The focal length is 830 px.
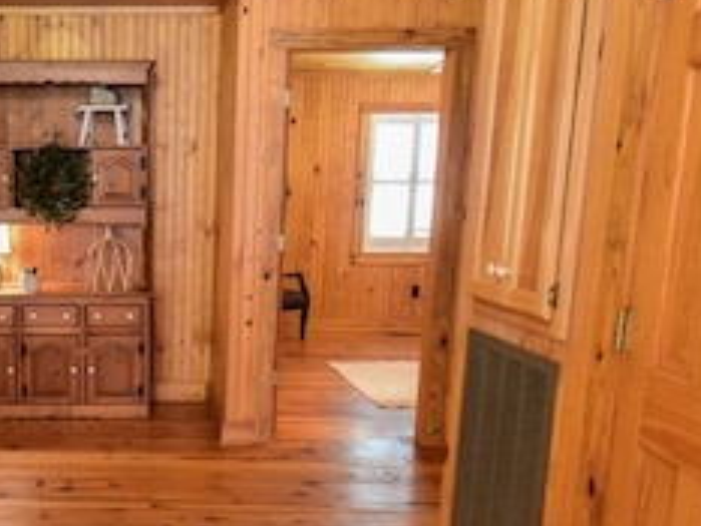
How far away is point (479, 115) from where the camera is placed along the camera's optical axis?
3.09m

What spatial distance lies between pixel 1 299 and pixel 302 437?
6.69ft

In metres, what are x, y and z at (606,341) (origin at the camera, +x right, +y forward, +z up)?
(0.58, 2.26, -0.20)

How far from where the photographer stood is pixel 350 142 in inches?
349

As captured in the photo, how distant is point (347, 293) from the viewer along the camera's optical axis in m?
8.91

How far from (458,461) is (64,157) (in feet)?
10.9

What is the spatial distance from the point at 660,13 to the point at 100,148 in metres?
3.90

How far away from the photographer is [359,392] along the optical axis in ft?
20.5

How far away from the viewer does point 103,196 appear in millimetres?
5360

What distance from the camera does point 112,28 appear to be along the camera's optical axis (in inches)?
215

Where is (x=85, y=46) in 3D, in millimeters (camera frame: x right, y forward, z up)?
(-1755, 5405, 1442)

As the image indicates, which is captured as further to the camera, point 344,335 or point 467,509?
point 344,335

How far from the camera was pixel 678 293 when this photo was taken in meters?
2.04

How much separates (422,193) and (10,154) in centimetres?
492

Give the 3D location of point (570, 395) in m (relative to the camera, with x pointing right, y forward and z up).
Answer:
(0.54, 2.41, -0.36)

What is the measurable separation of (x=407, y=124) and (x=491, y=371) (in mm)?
6461

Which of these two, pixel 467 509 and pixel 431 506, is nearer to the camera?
pixel 467 509

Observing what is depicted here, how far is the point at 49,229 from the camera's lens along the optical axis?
212 inches

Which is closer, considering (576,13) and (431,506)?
(576,13)

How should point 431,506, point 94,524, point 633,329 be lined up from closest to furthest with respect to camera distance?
point 633,329 → point 94,524 → point 431,506

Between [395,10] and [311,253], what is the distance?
4.23 meters

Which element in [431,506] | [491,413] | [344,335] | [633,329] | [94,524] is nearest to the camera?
[633,329]

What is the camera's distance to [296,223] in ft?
28.8
